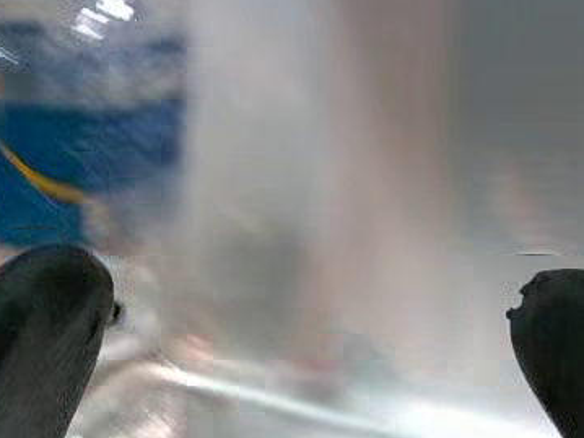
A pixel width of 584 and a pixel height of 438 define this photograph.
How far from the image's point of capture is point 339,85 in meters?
0.192

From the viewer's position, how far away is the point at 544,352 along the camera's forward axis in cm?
9.3

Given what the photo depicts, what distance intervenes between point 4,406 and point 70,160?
0.094 m

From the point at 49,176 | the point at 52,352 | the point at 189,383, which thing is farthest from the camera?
the point at 189,383

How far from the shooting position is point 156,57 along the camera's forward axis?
15.7 centimetres

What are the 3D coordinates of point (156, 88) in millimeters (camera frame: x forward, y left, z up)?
(158, 33, 31)

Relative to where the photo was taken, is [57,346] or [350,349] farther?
[350,349]

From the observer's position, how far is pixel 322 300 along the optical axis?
0.221m

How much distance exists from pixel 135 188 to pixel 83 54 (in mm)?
34

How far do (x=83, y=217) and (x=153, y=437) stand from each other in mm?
79

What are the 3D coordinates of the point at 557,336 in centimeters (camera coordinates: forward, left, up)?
(9.0, -3.6, -1.6)

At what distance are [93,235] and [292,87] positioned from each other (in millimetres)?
72

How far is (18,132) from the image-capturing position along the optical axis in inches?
5.79

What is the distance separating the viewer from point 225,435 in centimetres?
21.2

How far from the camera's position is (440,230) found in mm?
204

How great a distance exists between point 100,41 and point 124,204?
39 millimetres

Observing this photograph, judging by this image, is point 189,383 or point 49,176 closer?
point 49,176

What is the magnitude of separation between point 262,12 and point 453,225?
0.085m

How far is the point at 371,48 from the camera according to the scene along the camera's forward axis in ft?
0.612

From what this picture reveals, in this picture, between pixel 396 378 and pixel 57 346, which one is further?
pixel 396 378

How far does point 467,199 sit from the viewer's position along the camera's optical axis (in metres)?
0.198

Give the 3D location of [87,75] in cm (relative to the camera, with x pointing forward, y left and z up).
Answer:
(14.8, 4.7, 3.3)

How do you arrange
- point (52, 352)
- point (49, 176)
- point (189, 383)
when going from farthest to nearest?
point (189, 383) → point (49, 176) → point (52, 352)
